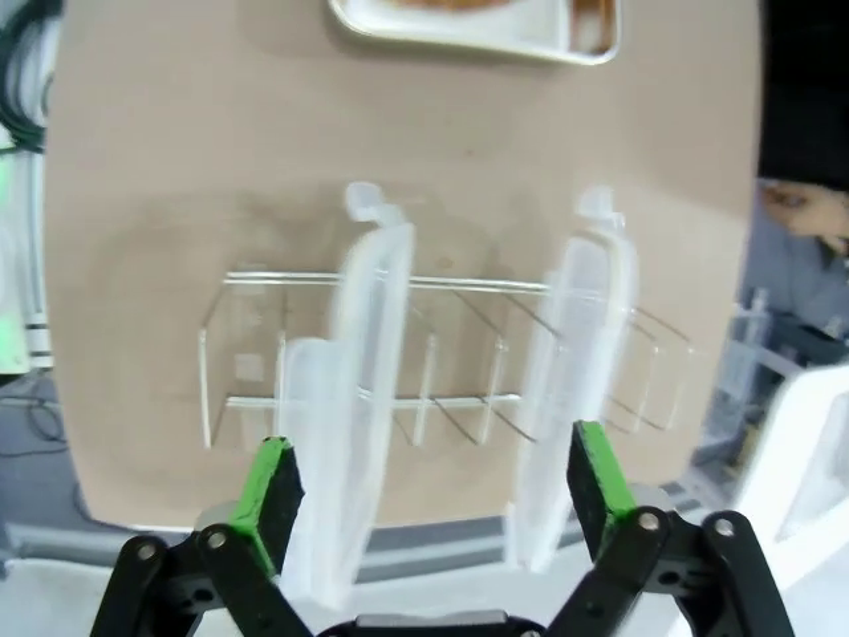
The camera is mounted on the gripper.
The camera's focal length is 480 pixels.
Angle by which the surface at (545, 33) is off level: 0°
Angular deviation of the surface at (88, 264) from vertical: 90°
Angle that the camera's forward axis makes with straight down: 22°
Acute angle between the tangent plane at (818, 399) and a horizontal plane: 1°
